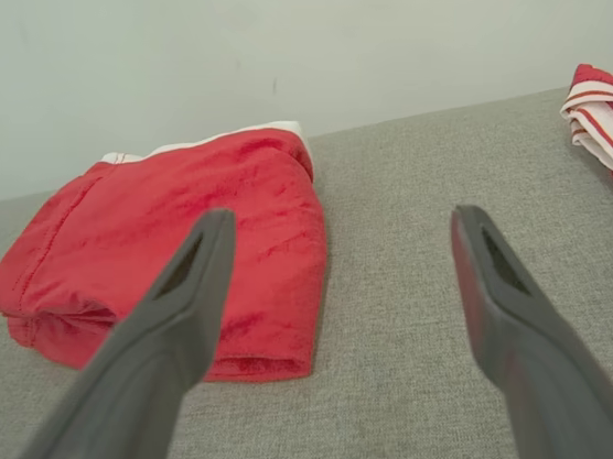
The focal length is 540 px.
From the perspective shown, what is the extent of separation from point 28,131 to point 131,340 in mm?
736

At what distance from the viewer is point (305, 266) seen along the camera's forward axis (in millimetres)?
266

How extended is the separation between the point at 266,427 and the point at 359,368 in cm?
4.6

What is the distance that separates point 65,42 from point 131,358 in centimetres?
67.0

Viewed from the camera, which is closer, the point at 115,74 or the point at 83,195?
the point at 83,195

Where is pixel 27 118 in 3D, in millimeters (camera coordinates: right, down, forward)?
(-353, -142, 714)

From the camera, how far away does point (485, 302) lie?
0.084 metres

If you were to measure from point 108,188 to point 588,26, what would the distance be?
1.686ft

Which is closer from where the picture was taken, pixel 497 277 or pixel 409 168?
pixel 497 277

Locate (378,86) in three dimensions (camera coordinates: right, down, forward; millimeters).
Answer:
(84, -168, 620)

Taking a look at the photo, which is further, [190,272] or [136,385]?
[190,272]

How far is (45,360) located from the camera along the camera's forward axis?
303 mm

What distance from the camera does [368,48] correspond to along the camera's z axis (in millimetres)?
600

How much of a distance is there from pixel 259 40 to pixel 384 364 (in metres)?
0.478

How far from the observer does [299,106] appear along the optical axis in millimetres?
648

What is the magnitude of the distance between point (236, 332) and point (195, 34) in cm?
47.7

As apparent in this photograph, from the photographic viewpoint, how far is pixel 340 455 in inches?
8.17

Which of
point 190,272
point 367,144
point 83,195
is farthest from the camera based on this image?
point 367,144

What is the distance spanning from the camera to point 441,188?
0.327 meters

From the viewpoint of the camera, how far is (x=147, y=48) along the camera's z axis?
64.1 cm

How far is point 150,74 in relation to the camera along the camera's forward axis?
2.154ft

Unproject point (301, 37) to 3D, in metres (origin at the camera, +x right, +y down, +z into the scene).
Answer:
(-0.006, -0.217, 0.605)

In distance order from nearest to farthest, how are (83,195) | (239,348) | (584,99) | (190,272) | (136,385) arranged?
(136,385), (190,272), (239,348), (584,99), (83,195)
